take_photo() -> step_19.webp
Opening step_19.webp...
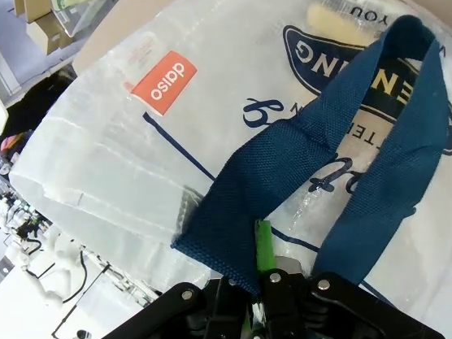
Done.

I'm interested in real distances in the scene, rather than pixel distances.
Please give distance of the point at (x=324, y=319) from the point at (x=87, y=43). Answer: The point at (x=324, y=319) and the point at (x=87, y=43) are 573 mm apart.
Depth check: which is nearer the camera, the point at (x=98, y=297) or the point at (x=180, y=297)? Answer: When the point at (x=98, y=297) and the point at (x=180, y=297) are compared by distance to the camera, the closer is the point at (x=180, y=297).
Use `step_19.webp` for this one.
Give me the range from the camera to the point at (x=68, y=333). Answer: The distance from the camera to the point at (x=68, y=333) is 2132 mm.
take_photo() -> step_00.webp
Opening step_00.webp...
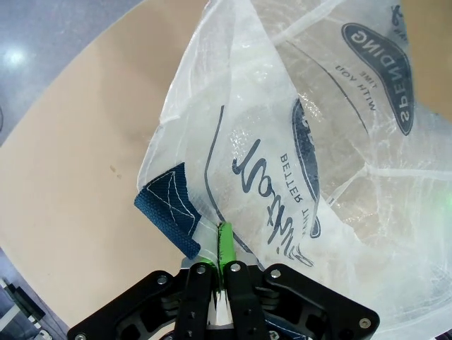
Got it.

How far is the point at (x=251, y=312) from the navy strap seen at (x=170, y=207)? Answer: The distance of the point at (x=251, y=312) from the navy strap seen at (x=170, y=207) is about 76 mm.
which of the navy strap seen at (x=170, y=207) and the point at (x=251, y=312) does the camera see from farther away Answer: Between the navy strap seen at (x=170, y=207) and the point at (x=251, y=312), the more distant from the lens is the navy strap seen at (x=170, y=207).
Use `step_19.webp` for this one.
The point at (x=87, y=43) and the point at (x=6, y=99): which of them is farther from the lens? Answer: Of the two, the point at (x=87, y=43) and the point at (x=6, y=99), the farther is the point at (x=6, y=99).
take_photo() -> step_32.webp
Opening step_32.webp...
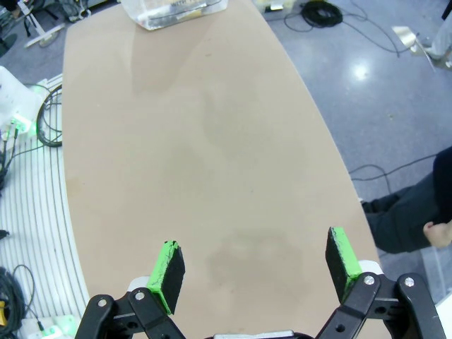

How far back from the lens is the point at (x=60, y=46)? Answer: The point at (x=60, y=46) sits 1758 mm from the camera.
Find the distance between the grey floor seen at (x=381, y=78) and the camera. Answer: The distance from the camera to the grey floor seen at (x=381, y=78) is 1621 mm.
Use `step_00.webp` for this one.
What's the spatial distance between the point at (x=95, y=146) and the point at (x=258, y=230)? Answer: The point at (x=95, y=146) and the point at (x=258, y=230) are 263 mm apart.
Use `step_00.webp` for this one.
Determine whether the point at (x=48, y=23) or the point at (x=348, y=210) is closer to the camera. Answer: For the point at (x=48, y=23) versus the point at (x=348, y=210), closer to the camera is the point at (x=348, y=210).
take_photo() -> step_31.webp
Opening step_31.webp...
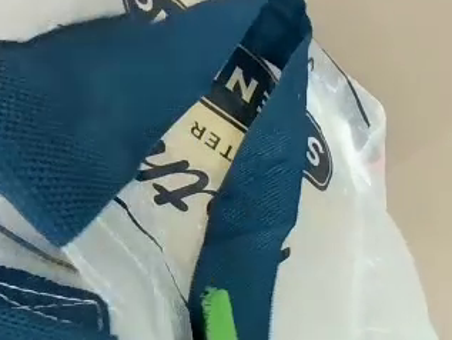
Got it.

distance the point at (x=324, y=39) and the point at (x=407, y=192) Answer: From the point at (x=324, y=39) to the point at (x=407, y=192) it is 140 mm.
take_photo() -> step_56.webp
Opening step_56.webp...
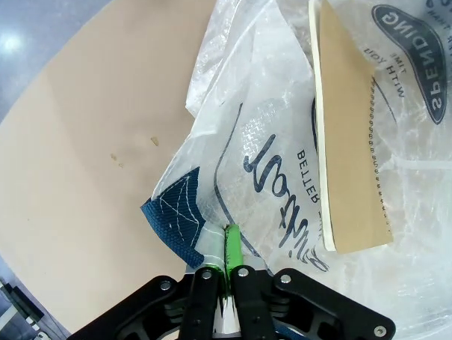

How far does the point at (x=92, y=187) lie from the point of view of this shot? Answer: The camera is separated from the point at (x=92, y=187) by 335 mm.
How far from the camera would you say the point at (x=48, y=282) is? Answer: The camera is separated from the point at (x=48, y=282) by 362 mm.
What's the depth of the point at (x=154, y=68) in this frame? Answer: The point at (x=154, y=68) lies at roughly 309 mm from the camera.
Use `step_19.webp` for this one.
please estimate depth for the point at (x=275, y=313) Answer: Looking through the camera, the point at (x=275, y=313) is about 84 mm away.
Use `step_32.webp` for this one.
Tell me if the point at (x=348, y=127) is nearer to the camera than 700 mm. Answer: Nope
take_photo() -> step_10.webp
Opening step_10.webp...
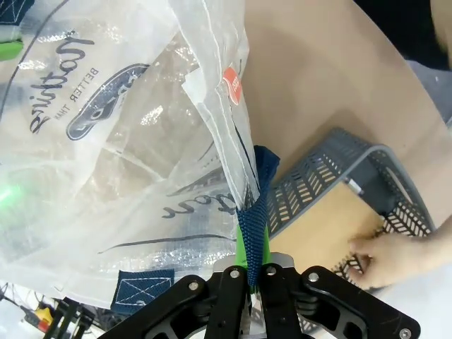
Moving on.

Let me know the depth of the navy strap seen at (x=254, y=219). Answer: In this image, the depth of the navy strap seen at (x=254, y=219) is roughly 116 mm.
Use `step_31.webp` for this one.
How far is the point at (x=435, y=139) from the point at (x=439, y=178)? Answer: Taking depth into account, the point at (x=435, y=139) and the point at (x=439, y=178) are 34 mm apart.
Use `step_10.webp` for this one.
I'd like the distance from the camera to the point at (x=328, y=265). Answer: The distance from the camera to the point at (x=328, y=265) is 455 mm.
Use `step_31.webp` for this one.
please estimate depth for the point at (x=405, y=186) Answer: The depth of the point at (x=405, y=186) is 394 mm.
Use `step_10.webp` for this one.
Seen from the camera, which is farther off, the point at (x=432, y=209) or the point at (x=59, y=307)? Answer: Depth comparison of the point at (x=432, y=209) and the point at (x=59, y=307): the farther is the point at (x=59, y=307).
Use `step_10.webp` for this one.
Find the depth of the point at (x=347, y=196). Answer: From the lens, the point at (x=347, y=196) is about 394 mm away.
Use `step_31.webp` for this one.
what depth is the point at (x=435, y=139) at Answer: From the look of it, the point at (x=435, y=139) is 380 mm from the camera.
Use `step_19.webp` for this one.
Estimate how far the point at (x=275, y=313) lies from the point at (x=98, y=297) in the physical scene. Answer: A straight line from the point at (x=98, y=297) to the point at (x=275, y=313) would be 2765 mm long.
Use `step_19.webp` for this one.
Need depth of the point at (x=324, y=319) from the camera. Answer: The distance from the camera to the point at (x=324, y=319) comes out to 91 mm.
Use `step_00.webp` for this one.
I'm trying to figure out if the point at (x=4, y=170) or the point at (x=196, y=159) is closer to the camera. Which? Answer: Looking at the point at (x=4, y=170) and the point at (x=196, y=159), the camera sits closer to the point at (x=196, y=159).
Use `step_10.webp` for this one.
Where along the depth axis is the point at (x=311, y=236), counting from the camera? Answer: Seen from the camera, the point at (x=311, y=236) lies at a depth of 428 mm.
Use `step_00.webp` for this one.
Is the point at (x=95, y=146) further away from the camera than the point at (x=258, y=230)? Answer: Yep
